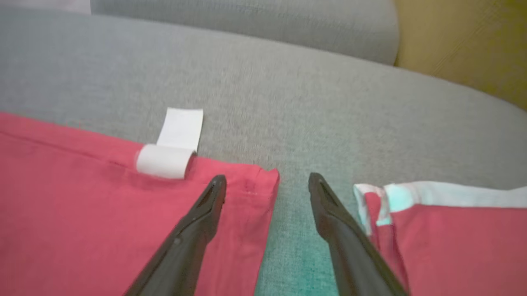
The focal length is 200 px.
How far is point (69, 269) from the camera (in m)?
0.09
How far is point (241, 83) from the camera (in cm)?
17.0
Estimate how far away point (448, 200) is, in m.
0.11
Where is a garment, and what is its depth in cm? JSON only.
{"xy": [90, 213], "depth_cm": 10.0}
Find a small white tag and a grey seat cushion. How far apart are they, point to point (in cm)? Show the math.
Small white tag: at (180, 134), depth ≈ 13.6 cm
Grey seat cushion: at (344, 117), depth ≈ 16.7 cm
Offset in the image plane ≈ 12.4 cm
Depth offset = 16.7 - 13.6 = 3.1 cm
Total distance = √(offset in the image plane² + depth offset²) = √(12.4² + 3.1²) = 12.8 cm
